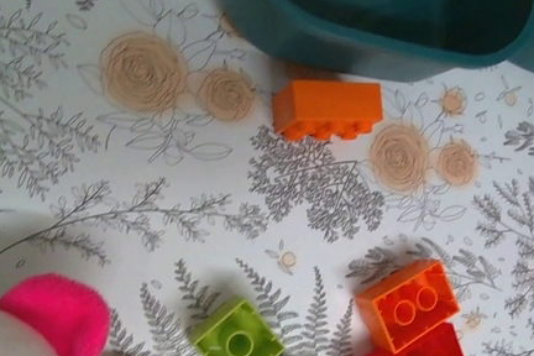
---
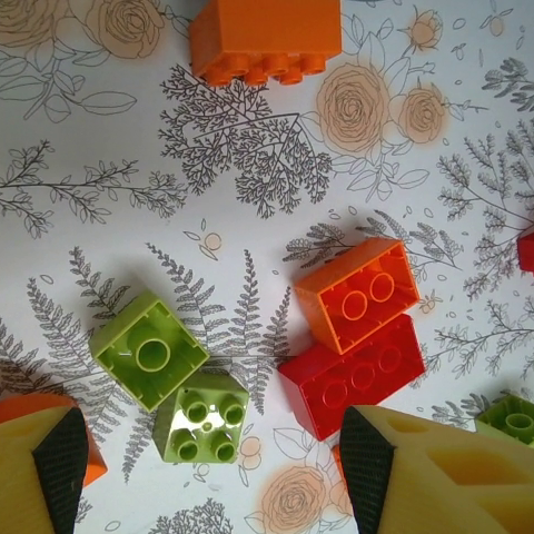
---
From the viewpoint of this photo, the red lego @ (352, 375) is 19.3 cm away.
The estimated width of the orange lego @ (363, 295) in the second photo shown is 3.5 cm.
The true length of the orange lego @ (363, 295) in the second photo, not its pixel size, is 5.1 cm.
